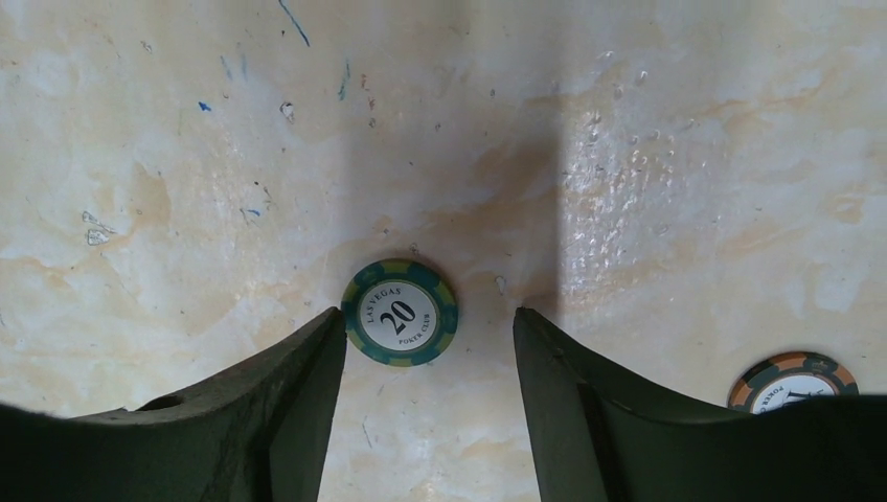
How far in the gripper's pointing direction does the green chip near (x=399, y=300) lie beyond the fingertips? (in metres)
approximately 0.005 metres
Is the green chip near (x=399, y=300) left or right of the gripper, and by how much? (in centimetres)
1.1 centimetres to the left
